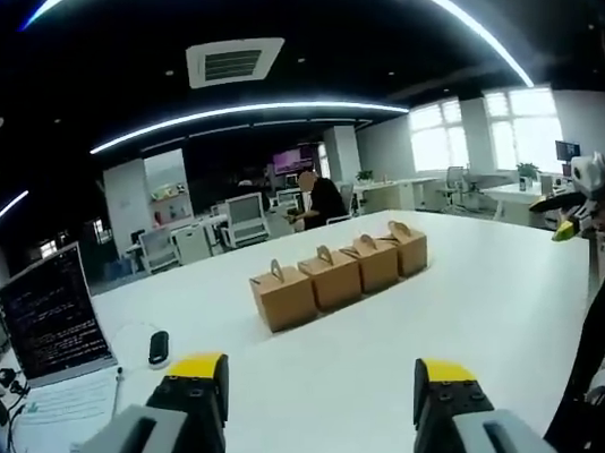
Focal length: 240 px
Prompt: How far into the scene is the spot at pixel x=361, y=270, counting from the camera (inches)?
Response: 18.8 in.

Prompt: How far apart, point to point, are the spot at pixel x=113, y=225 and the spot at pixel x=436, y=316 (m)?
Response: 5.638 m.

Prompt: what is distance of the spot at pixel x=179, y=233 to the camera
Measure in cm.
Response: 284.4 cm.

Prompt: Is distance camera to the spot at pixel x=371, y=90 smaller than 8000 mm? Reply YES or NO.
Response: YES.

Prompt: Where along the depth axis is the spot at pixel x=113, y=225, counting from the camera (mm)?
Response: 3985 mm.

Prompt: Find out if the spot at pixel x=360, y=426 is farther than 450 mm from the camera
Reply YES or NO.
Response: NO.

